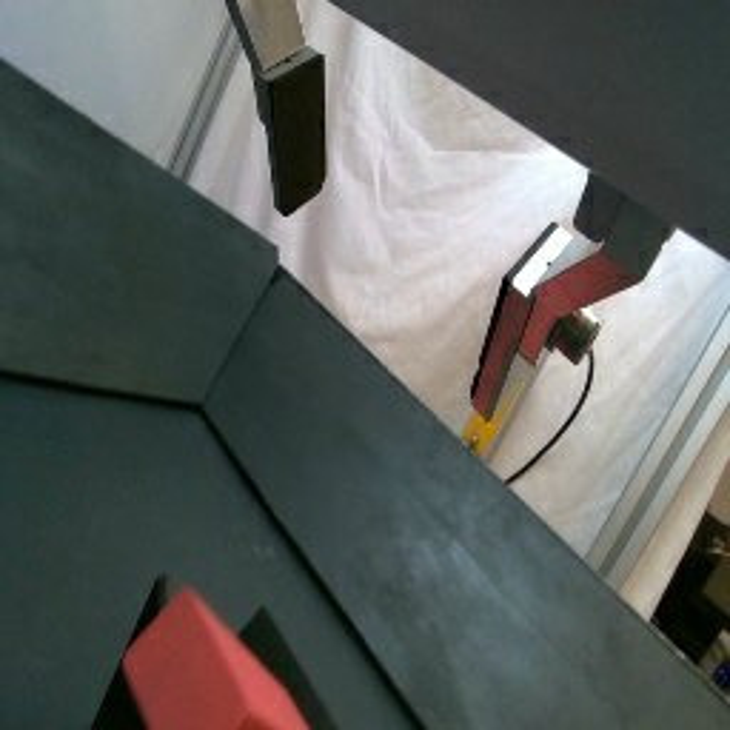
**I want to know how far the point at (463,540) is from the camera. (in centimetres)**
44.7

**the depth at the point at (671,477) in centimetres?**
45.8

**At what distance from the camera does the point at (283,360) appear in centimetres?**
57.5

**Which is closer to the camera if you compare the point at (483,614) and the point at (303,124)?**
point at (303,124)

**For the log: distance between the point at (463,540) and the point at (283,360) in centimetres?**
27.4

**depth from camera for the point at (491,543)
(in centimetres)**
44.6

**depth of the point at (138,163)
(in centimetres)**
49.0

